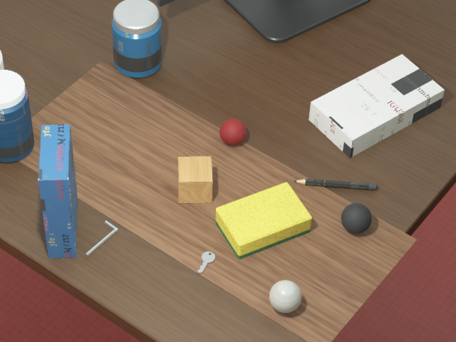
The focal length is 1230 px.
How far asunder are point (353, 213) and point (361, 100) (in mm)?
222

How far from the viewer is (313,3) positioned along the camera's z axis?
2.036 m

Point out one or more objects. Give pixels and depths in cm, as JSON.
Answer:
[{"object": "sponge", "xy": [263, 220], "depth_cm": 169.5}, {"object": "ball", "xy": [233, 132], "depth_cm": 180.2}]

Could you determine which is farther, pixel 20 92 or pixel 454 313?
pixel 454 313

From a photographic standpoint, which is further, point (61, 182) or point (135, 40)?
point (135, 40)

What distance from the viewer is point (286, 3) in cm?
203.4

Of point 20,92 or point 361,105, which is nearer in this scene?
point 20,92

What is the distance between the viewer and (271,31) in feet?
6.518

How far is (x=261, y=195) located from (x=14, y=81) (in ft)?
1.251

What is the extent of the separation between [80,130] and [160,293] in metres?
0.325

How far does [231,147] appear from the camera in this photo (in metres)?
1.829

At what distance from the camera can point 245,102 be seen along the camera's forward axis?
189.3cm

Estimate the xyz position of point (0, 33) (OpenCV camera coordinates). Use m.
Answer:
(-0.365, -0.220, 1.981)

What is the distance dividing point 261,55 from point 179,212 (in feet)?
1.146

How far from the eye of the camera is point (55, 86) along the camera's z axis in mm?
1904

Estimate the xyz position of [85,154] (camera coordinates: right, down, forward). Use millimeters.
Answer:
(-208, -24, 1811)

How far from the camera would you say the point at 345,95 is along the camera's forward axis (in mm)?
1851

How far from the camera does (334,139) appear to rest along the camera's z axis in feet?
6.012
